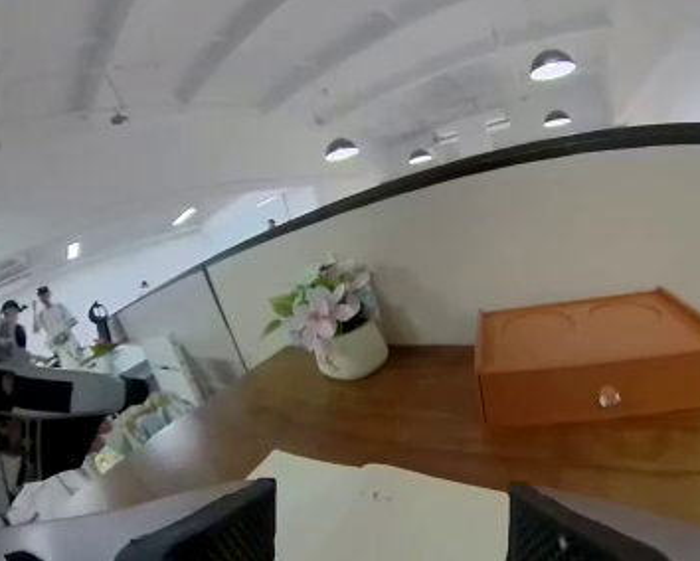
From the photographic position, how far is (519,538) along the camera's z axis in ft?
0.19

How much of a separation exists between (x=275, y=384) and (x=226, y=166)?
170.89 inches

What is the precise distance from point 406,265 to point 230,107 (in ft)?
15.74

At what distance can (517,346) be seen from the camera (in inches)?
10.52

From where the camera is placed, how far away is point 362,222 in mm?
505

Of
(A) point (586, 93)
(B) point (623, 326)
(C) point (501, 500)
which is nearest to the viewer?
(C) point (501, 500)

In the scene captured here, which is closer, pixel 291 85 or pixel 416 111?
pixel 291 85

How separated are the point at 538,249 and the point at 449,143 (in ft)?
18.29

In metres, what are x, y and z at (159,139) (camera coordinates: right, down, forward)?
(-2.451, -1.879, 3.501)

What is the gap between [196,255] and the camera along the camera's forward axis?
14.513 ft

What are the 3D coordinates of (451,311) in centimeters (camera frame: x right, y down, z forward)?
(15.9, 4.5, 44.8)

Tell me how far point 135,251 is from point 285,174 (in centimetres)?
249.3

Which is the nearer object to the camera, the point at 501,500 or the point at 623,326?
the point at 501,500

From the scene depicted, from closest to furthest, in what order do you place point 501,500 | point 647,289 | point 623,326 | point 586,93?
point 501,500 → point 623,326 → point 647,289 → point 586,93

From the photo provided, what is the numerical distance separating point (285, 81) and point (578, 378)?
15.844 feet

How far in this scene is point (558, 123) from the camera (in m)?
3.92

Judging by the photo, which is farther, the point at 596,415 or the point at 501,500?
the point at 596,415

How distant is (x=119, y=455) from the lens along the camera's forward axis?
29.22 inches

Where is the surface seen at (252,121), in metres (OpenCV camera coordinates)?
(-1.494, -2.433, 4.356)

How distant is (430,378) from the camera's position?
1.269 feet

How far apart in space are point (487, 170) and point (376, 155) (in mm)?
5729

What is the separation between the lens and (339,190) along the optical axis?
554.3 centimetres

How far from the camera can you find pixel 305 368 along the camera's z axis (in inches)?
21.76
